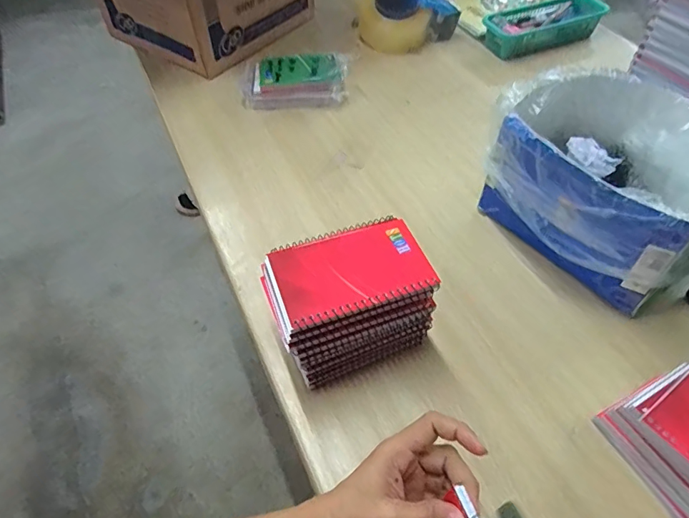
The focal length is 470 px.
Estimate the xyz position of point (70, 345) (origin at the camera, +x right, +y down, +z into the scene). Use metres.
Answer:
(-0.948, 0.298, 1.629)

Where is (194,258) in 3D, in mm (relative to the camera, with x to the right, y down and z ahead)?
(-629, -2, 1980)

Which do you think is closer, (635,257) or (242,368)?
(635,257)

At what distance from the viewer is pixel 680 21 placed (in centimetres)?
54.6

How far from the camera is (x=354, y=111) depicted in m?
0.779

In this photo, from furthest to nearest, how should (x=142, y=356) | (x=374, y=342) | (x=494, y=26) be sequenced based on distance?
(x=142, y=356), (x=494, y=26), (x=374, y=342)

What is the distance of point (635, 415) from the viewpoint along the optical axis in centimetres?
37.3

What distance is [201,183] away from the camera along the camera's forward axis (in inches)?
25.97

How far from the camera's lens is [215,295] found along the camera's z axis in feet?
5.729

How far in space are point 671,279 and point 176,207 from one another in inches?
78.31

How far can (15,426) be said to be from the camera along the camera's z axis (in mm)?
1456

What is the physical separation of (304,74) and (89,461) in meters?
1.262

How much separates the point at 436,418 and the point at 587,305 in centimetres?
29.5

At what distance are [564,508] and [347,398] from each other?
20.1 centimetres

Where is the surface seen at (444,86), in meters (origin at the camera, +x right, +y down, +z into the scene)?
(0.179, -0.309, 0.843)

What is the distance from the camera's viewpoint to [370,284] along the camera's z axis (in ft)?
1.295

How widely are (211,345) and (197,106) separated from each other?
984 millimetres

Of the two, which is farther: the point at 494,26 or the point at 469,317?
the point at 494,26

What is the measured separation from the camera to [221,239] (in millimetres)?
590

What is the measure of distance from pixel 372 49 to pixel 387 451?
2.563 ft

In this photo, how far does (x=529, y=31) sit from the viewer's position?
0.855 m

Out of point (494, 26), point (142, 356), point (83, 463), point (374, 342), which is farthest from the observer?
point (142, 356)
